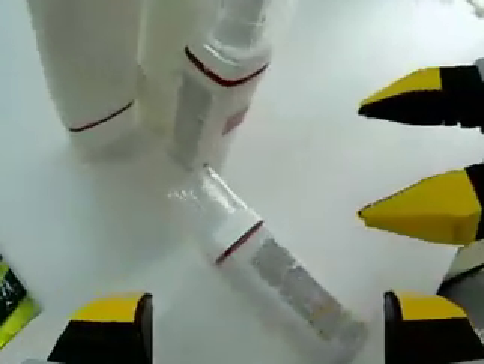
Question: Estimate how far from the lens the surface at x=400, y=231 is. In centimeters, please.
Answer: 11.1 centimeters.

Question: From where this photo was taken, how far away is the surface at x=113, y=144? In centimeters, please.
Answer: 16.7 centimeters.

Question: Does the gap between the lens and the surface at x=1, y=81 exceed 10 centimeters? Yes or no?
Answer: Yes.

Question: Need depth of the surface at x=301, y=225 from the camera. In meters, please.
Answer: 0.189 meters.

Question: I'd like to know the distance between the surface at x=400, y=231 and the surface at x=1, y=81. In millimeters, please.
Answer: 256 millimeters.

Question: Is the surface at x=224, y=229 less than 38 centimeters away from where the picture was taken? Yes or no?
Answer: Yes.

